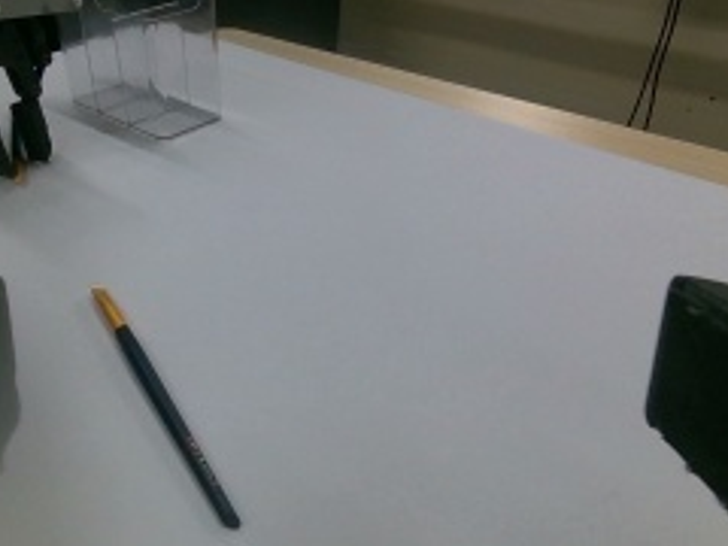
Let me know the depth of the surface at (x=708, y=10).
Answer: 1358 mm
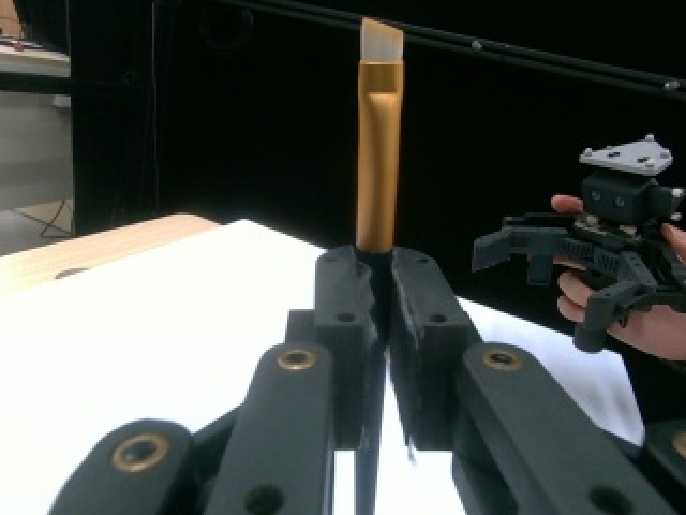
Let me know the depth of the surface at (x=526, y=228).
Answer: 388 mm
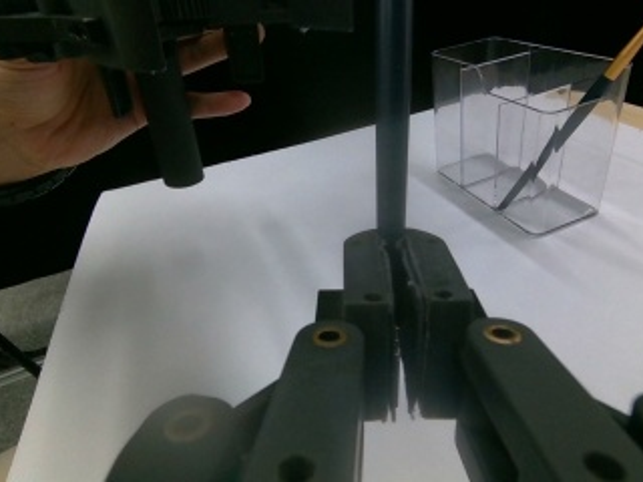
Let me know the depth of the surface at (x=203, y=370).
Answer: 242 mm
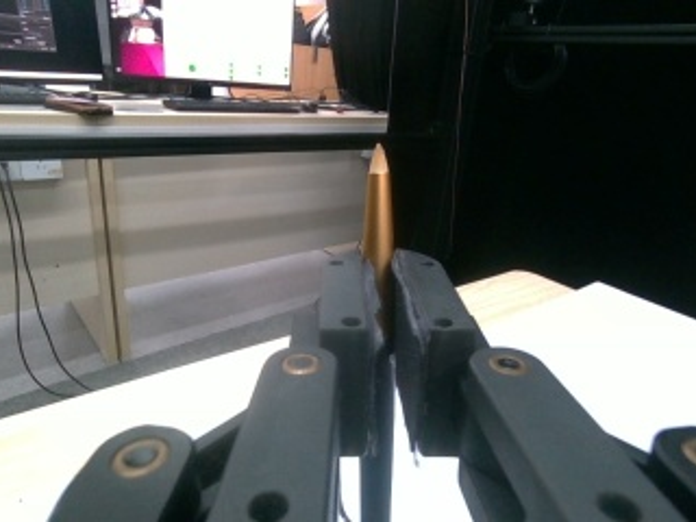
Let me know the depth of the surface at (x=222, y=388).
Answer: 356 mm
